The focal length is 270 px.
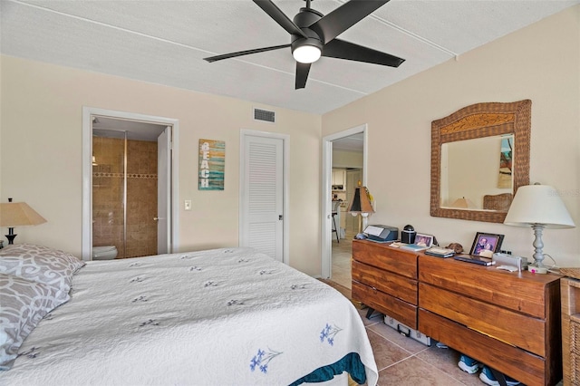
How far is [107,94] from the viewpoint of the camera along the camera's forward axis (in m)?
2.77

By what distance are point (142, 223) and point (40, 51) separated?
2908 millimetres

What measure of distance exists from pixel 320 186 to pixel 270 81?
1772 millimetres

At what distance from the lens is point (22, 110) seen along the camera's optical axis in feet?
8.00

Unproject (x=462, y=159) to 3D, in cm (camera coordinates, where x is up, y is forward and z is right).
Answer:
(28, 233, 148)

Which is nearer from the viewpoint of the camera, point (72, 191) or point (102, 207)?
point (72, 191)

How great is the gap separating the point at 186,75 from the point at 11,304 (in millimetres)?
2355

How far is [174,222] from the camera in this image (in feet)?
10.2

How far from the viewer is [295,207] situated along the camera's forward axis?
3943mm

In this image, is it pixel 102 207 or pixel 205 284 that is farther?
pixel 102 207

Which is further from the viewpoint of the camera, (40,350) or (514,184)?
(514,184)

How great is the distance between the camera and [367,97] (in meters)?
3.26

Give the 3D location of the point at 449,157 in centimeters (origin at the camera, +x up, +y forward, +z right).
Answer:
(32, 243, 142)

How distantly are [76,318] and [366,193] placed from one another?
104 inches

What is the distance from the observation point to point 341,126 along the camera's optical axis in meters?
3.72

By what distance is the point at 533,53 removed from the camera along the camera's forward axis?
6.24 ft

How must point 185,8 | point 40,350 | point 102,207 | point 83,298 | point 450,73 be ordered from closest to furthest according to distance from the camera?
point 40,350 → point 83,298 → point 185,8 → point 450,73 → point 102,207

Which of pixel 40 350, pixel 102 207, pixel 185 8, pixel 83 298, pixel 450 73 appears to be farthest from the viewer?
pixel 102 207

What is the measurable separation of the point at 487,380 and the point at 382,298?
0.89m

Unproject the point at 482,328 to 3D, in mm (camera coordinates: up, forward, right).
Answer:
(-898, 1796, 1276)

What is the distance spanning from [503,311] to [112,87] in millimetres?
3809

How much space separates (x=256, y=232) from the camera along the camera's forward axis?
12.1 feet

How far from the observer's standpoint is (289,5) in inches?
68.2
